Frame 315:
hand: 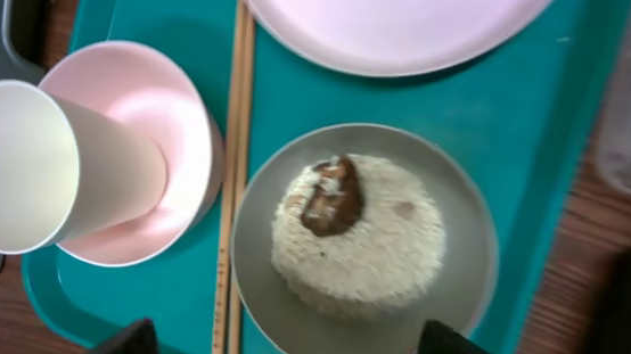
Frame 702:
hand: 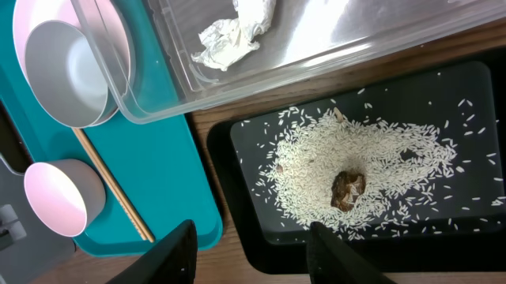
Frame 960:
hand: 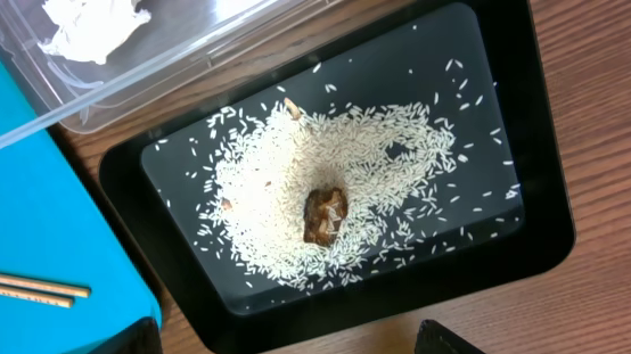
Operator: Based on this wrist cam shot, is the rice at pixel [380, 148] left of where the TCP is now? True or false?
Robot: false
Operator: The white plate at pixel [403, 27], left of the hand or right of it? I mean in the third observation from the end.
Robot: Right, judging by the image.
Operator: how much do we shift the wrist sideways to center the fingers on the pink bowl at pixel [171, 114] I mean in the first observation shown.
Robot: That's 72 mm to the left.
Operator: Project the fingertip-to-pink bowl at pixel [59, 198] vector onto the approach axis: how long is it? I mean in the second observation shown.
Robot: Approximately 250 mm.
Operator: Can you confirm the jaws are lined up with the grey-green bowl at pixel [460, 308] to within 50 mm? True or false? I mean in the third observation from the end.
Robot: false
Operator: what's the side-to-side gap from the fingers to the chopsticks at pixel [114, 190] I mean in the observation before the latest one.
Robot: Estimate: 208 mm to the left.
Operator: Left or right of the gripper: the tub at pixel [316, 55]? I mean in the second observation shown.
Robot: Right, judging by the image.
